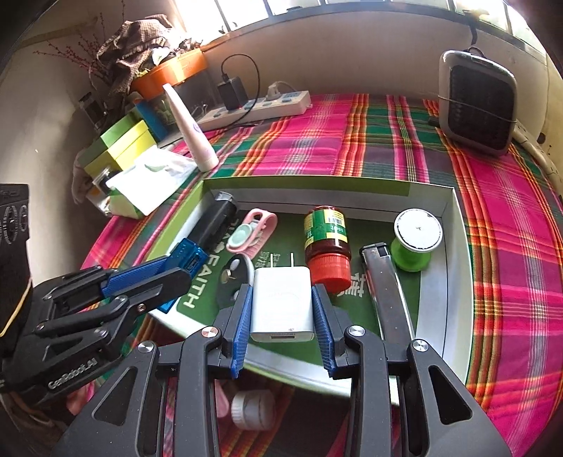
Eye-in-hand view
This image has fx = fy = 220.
Q1. From the camera's view, which side of the USB stick at 188,255 should I push, right or left, to slide it toward the red-capped bottle at 327,243? Format: JSON
A1. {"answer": "left"}

Q2. If objects are stored in an array ordered by image column, with index 0 at the left, which gets the last index: the USB stick at 188,255 or the silver lighter at 387,292? Format: JSON
A2. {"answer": "the silver lighter"}

Q3. If something struck the tray at 454,281 on its right as seen in the photo, would the tray at 454,281 move toward the middle or the edge of the frame? Format: JSON
A3. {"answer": "the middle"}

Q4. Is it accurate to tell a viewer of this photo that the charger at 283,306 sits on the left side of the silver lighter at 387,292? Format: JSON
A4. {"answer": "yes"}

Q5. If the green spool at 415,243 were pushed straight toward the red-capped bottle at 327,243, which way would it move from the camera's view, left or right? Format: JSON
A5. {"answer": "left"}

Q6. To spot the green spool at 415,243 near the beginning of an edge-to-edge sweep of the photo, should the sweep begin at the left or right edge? Format: JSON
A6. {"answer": "right"}

